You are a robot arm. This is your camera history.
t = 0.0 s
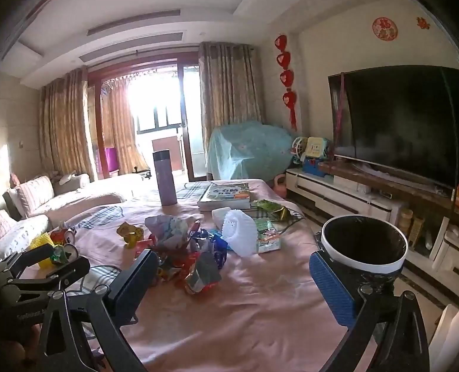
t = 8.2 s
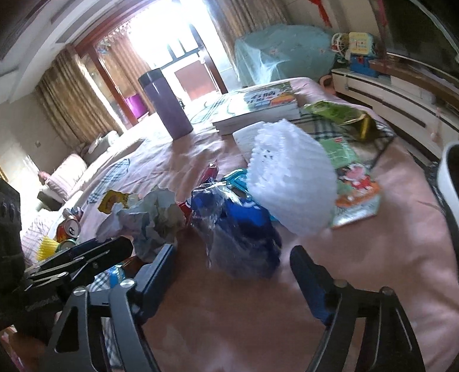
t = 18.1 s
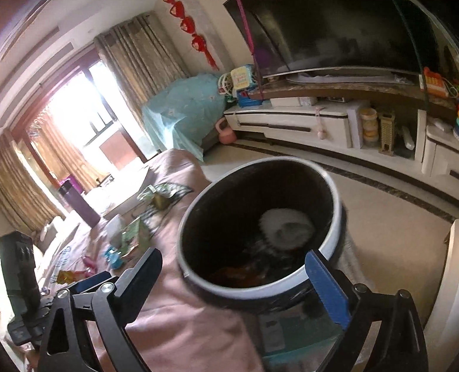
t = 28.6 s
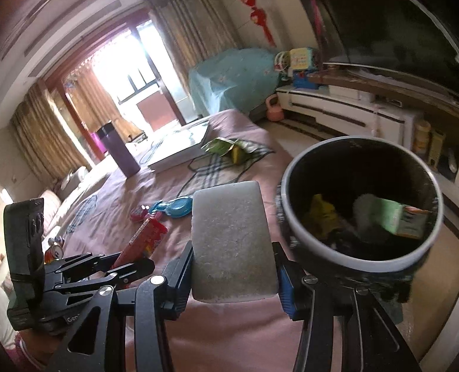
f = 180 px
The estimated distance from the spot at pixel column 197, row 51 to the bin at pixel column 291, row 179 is 250.0cm.
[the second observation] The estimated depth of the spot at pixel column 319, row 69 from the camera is 114.6cm.
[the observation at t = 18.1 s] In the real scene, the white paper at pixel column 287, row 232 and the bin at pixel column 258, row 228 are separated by 6.0cm, point to point.
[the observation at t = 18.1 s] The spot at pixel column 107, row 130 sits 306.1cm from the camera.
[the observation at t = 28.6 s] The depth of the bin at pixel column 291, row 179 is 20.9cm.
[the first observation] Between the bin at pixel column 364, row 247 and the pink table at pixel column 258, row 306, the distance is 32.8cm.
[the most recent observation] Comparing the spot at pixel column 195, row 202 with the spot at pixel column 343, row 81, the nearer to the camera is the spot at pixel column 195, row 202.
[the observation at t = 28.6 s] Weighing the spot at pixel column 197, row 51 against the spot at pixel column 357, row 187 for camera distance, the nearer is the spot at pixel column 357, row 187.
